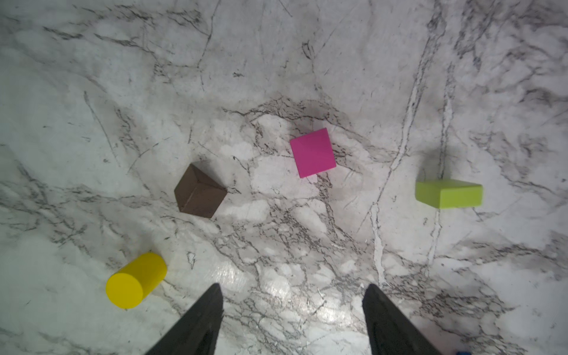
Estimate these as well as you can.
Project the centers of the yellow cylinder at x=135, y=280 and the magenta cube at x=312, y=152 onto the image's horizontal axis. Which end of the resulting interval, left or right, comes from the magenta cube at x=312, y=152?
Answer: Right.
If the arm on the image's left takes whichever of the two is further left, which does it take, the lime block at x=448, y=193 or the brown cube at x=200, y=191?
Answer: The brown cube.
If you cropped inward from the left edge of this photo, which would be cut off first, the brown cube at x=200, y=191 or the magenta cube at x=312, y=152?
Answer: The brown cube.
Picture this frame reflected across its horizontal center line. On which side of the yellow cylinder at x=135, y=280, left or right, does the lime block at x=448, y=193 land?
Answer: Right.
